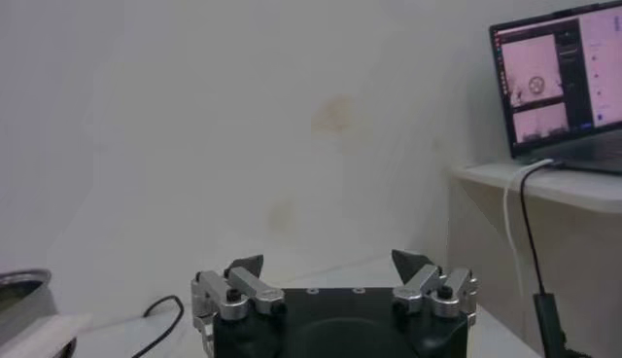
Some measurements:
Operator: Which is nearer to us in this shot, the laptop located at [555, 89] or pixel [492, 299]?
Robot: The laptop located at [555, 89]
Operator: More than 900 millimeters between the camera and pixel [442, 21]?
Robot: No
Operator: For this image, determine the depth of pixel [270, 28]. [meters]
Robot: 0.614 meters
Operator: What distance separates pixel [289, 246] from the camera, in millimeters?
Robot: 683 millimeters
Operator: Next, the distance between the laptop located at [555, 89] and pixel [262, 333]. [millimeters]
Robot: 732 millimeters
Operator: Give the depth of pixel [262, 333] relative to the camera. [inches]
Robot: 5.3 inches
